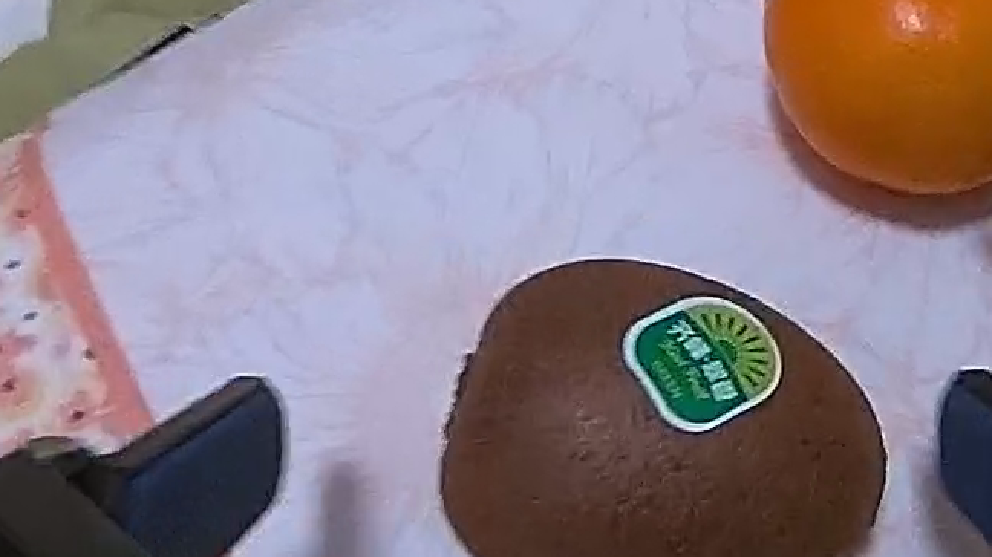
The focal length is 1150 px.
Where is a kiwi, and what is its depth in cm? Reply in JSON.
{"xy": [662, 444], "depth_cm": 14.4}
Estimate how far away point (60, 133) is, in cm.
22.9
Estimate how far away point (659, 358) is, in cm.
15.0
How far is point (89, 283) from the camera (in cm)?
20.2
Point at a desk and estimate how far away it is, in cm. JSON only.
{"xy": [340, 107], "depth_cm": 22.6}
